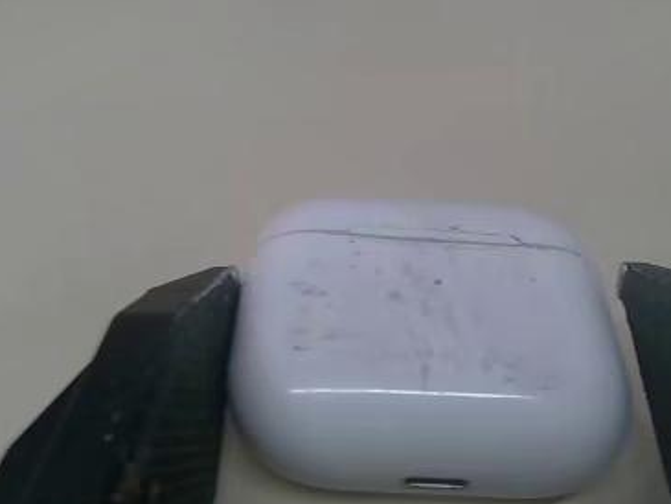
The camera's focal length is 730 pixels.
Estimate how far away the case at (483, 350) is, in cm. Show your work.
Real size ≈ 4.9 cm
Opposite edges: (235, 340), (619, 356)
Size in the image = √((619 − 235)² + (356 − 340)²) = 384 px
Distance from the camera = focal length × real size / size in the image = 730 × 4.9 / 384 = 9.3 cm
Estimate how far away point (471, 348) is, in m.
0.090
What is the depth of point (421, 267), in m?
0.099
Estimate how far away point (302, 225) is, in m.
0.102
